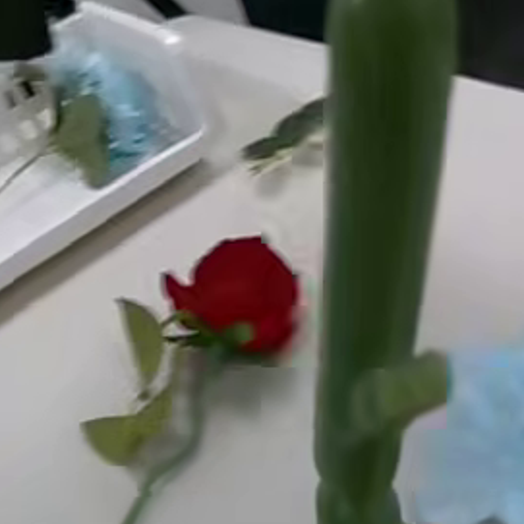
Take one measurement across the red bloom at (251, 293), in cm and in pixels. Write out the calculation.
Real size ≈ 6.9 cm
Opposite edges: (199, 262), (296, 320)
Size in the image = √((296 − 199)² + (320 − 262)²) = 113 px
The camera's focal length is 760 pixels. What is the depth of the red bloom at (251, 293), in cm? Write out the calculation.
Depth = focal length × real size / size in the image = 760 × 6.9 / 113 = 46.4 cm
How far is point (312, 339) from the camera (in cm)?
48.1
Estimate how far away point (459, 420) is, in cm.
27.4
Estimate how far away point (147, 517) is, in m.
0.41
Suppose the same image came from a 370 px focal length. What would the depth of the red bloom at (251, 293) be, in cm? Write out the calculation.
Depth = focal length × real size / size in the image = 370 × 6.9 / 113 = 22.6 cm
